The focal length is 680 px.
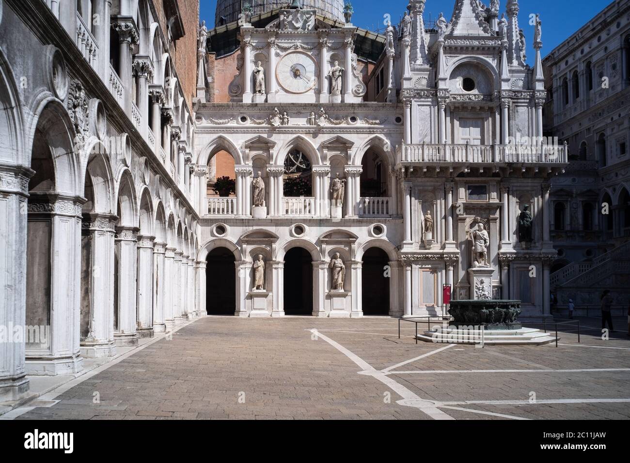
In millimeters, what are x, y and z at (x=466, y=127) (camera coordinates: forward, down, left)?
(35438, -5414, -7887)

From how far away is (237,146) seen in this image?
34406 mm

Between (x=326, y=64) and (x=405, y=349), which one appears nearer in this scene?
(x=405, y=349)

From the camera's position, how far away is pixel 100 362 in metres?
13.4

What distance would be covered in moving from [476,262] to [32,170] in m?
26.9

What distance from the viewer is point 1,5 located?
8125 mm

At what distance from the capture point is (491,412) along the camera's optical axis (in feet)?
30.0

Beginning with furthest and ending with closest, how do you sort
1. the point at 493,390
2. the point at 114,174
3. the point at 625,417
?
the point at 114,174, the point at 493,390, the point at 625,417

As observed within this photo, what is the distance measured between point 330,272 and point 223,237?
565 cm

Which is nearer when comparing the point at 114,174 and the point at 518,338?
the point at 114,174

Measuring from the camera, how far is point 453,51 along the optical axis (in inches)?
1398

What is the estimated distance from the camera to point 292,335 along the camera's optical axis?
73.6ft

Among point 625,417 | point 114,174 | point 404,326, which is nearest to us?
point 625,417

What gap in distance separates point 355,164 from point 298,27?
7.98m

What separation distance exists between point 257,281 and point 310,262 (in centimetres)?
685

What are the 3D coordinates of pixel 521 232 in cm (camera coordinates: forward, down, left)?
(3428, 6, -1041)

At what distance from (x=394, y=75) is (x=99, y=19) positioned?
944 inches

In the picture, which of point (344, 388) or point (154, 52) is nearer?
point (344, 388)

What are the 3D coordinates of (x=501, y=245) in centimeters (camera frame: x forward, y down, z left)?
(3428, 72, -941)

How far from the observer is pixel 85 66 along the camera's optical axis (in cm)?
1160

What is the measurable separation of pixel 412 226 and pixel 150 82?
17.4m

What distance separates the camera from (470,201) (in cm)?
3419

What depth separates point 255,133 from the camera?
34438 millimetres
